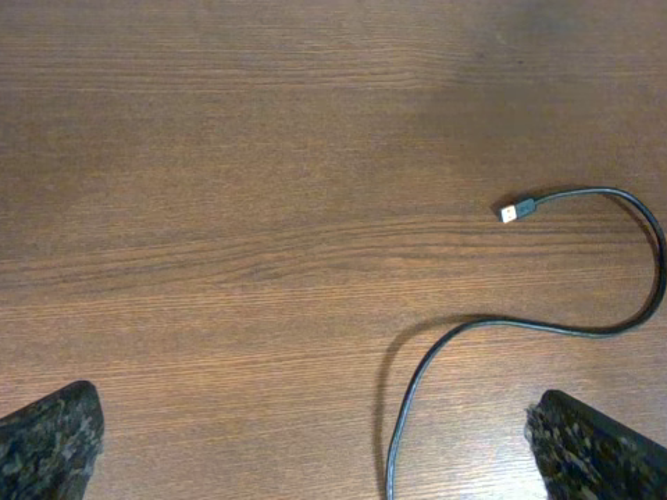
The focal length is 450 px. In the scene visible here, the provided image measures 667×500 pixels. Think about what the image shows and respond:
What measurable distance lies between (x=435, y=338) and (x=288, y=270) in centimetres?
12.6

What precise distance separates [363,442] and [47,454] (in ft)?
0.91

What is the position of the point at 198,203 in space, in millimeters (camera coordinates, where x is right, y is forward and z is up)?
(-108, 358, 37)

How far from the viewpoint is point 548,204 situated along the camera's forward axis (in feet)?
1.30

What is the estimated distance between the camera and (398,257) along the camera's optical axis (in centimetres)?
36.5

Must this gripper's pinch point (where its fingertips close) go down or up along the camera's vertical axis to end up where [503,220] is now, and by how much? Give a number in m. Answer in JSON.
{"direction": "up", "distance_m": 0.059}

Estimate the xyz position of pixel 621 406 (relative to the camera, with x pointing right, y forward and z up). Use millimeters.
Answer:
(226, 353, -122)

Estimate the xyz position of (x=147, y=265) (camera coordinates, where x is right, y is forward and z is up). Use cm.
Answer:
(-14.0, 33.9, -1.2)

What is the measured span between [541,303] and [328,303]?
6.88 inches

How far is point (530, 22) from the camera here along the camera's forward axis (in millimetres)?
456

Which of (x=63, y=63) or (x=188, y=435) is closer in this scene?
(x=188, y=435)

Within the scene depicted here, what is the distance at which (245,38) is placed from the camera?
0.41 metres

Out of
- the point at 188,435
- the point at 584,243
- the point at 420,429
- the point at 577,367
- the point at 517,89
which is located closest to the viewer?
the point at 188,435

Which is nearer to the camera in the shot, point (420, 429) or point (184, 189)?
point (420, 429)

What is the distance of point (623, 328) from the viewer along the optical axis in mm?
370

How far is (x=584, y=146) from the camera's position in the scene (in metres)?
0.42

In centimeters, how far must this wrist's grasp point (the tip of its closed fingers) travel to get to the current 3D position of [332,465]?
24.9

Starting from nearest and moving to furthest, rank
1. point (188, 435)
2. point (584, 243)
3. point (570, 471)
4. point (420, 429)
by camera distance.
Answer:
point (570, 471) < point (188, 435) < point (420, 429) < point (584, 243)

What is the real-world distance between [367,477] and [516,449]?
11.4 centimetres

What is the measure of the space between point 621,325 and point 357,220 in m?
0.23

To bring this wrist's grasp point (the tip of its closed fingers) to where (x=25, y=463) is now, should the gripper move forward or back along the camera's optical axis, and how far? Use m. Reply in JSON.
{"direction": "back", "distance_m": 0.026}

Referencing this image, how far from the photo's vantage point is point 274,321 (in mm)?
339

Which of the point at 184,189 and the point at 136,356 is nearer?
the point at 136,356

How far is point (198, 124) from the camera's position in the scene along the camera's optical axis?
37.8cm

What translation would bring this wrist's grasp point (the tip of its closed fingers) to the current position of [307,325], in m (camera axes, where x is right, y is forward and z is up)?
(-0.017, 0.246, -0.023)

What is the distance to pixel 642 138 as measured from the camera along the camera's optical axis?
43.0 centimetres

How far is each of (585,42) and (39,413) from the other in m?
0.55
